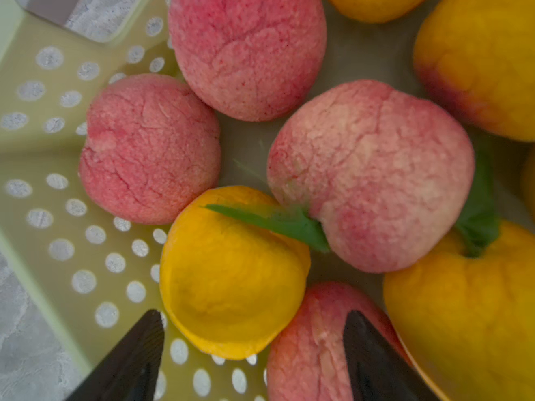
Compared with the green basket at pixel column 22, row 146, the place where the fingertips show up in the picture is lower.
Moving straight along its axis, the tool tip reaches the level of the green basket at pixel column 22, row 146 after 4.4 centimetres.
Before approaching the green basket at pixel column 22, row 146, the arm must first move 9.9 centimetres to the left and 4.5 centimetres up.
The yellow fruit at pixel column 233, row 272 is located 1.9 centimetres from the end effector's fingertips.
